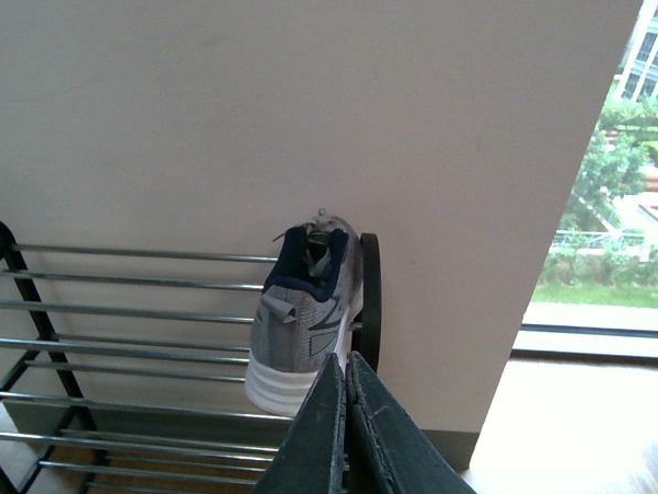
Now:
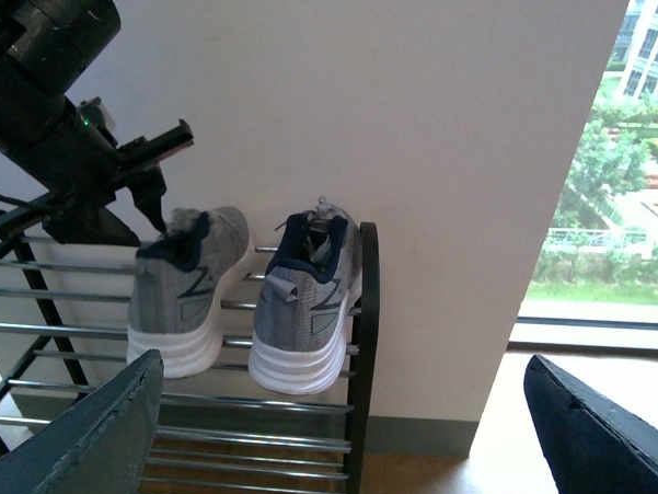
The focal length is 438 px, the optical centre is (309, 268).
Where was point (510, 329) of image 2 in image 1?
[514, 337]
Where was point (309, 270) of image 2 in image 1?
[308, 289]
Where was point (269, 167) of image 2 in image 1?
[267, 175]
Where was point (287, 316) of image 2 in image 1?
[284, 336]
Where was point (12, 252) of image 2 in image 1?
[3, 261]
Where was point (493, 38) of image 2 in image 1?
[498, 45]
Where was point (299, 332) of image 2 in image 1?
[297, 353]
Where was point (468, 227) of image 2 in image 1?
[470, 237]
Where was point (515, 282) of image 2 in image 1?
[518, 292]
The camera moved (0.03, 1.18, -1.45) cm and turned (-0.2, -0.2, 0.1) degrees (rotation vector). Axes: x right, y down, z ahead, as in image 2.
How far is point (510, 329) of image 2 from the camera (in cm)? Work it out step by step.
In image 1: (514, 337)
Lens distortion: small
Without the rotation = (514, 337) rotated by (0.2, 0.2, -0.1) degrees = (516, 335)
Disparity in x = 516 − 510 = 6 px, too small to triangulate
Depth by eye ≈ 65.9 cm
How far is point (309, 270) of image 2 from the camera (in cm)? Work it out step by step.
In image 1: (308, 289)
Lens distortion: small
Without the rotation = (308, 289) rotated by (0.2, 0.2, -0.1) degrees = (310, 287)
Disparity in y = 287 − 270 = 17 px
Pixels from centre = 287 − 268 = 19 px
Depth = (focal length × move down − pixels from centre × move ahead) / disparity = (438 × 1.18 − 19 × (-1.45)) / 17 = (516.84 − (-27.55)) / 17 = 544.39 / 17 = 32.0 cm
